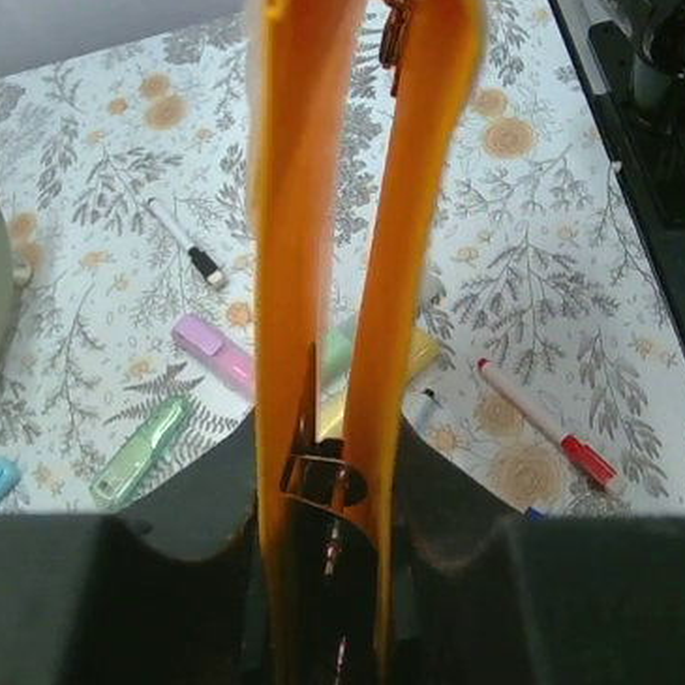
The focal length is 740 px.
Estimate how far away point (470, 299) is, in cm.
49.5
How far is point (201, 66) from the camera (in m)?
0.678
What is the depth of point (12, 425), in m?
0.530
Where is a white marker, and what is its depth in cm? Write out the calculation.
Pixel: (582, 455)
Endpoints: (480, 359), (622, 491)
Apparent span = √((622 − 480)² + (491 − 359)²) = 194 px
Physical span ≈ 11.1 cm
Depth = focal length × physical span / apparent span = 740 × 11.1 / 194 = 42.3 cm
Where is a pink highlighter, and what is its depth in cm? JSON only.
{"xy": [197, 338], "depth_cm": 51.8}
